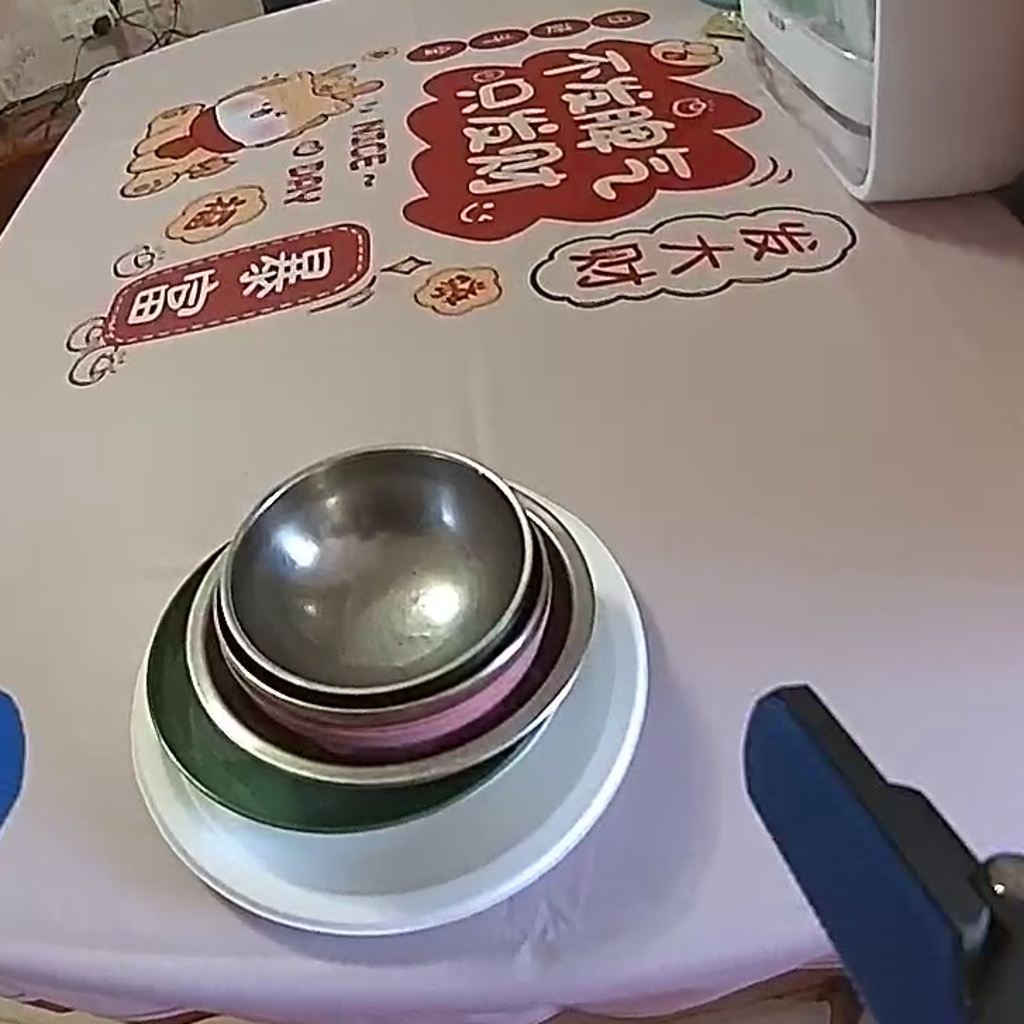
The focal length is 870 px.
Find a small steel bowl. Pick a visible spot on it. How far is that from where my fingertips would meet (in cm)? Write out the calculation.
Where the fingertips would meet: pixel (391, 678), depth ~ 12.9 cm
Small steel bowl: pixel (383, 572), depth ~ 31.2 cm
Forward = object depth - fingertip depth = 31.2 - 12.9 = 18.3 cm
Right of the fingertips ~ -0.1 cm
Down from the fingertips ~ 1.1 cm
Distance = sqrt(forward**2 + right**2 + down**2) = sqrt(18.3**2 + (-0.1)**2 + 1.1**2) = 18.3 cm
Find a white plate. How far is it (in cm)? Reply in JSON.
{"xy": [431, 871], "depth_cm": 30.3}
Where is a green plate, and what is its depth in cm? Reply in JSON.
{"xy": [251, 788], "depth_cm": 30.8}
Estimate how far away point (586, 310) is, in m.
0.519
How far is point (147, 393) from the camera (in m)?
0.571
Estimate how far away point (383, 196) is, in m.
0.673
